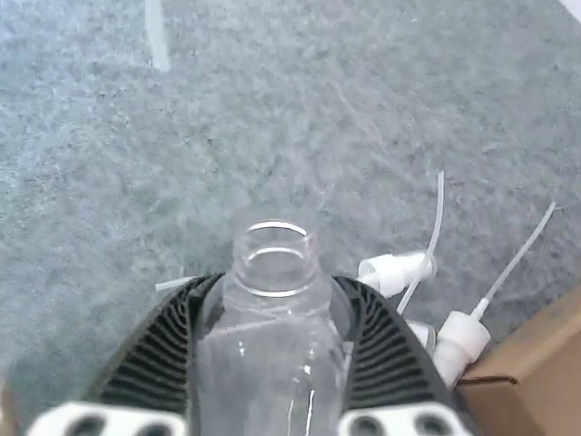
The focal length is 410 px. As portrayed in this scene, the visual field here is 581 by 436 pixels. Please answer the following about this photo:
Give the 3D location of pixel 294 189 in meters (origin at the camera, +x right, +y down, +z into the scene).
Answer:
(-0.002, -0.018, 0.248)

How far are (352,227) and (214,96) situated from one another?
12.3 cm

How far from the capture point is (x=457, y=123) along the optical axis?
28.4 centimetres

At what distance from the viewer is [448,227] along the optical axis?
0.252 m

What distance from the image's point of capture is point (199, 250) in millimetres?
227

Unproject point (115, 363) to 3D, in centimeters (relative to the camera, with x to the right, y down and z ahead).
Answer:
(-3.9, 3.1, 8.8)

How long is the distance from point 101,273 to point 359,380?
173 mm

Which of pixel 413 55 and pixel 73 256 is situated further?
pixel 413 55

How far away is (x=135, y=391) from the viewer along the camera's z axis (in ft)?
0.270

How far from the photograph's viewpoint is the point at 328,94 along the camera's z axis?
0.277 metres

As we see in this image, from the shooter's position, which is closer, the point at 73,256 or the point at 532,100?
the point at 73,256

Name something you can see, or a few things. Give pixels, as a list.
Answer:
- carpet (109, 163)
- cardboard box (536, 369)
- clear bottle (273, 331)

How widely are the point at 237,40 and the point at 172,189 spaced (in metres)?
0.120

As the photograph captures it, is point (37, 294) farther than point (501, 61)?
No

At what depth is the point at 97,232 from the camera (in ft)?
0.738

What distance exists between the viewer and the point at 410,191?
0.845ft

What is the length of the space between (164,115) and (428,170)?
171 mm

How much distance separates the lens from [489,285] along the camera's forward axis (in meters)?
0.242
